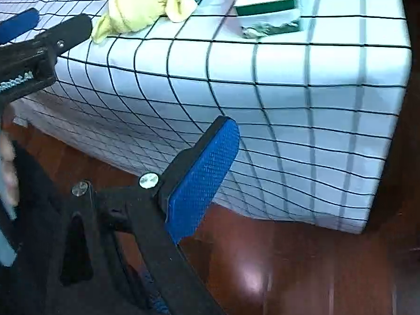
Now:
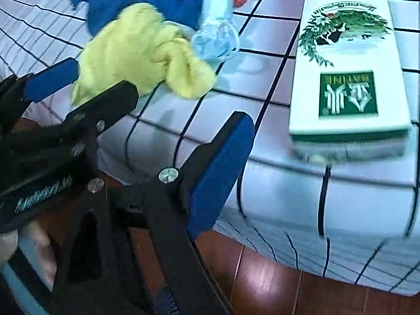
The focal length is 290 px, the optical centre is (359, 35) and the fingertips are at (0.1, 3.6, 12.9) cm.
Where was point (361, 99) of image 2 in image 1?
out of view
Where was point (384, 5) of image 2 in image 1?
out of view
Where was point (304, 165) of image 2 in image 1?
[245, 39]
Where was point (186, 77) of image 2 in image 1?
[177, 9]
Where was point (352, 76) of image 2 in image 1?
out of view
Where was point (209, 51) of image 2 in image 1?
out of view
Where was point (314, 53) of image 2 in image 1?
out of view
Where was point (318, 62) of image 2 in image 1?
out of view
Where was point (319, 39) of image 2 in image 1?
out of view
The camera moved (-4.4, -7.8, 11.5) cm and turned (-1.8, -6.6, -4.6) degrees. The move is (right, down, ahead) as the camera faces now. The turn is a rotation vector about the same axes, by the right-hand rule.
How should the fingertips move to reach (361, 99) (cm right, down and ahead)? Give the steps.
In image 1: out of view, so can't triangulate
Estimated depth ≈ 12.6 cm
Right of the camera = (x - centre x) · depth / focal length = (361 - 359) · 12.6 / 290 = 0.1 cm
Down from the camera = (y - centre y) · depth / focal length = (99 - 35) · 12.6 / 290 = 2.8 cm
Offset = (right, down, depth) - fingertips = (0.1, 2.8, 12.6) - (0.1, 3.6, 12.9) = (0.0, -0.8, -0.3) cm
Between the fingers? yes
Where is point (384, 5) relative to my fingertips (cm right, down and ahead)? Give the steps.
In image 1: out of view, so can't triangulate
Estimated depth ≈ 17.0 cm
Right of the camera = (x - centre x) · depth / focal length = (384 - 359) · 17.0 / 290 = 1.5 cm
Down from the camera = (y - centre y) · depth / focal length = (5 - 35) · 17.0 / 290 = -1.8 cm
Offset = (right, down, depth) - fingertips = (1.5, -1.8, 17.0) - (0.1, 3.6, 12.9) = (1.4, -5.4, 4.1) cm
Between the fingers? no
